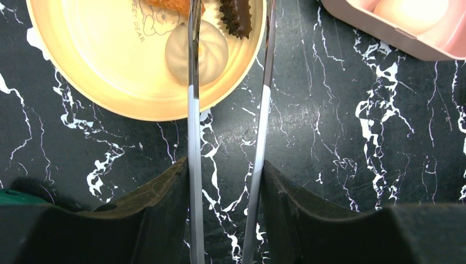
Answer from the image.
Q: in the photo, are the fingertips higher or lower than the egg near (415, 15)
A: lower
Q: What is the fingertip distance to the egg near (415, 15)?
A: 8.9 inches
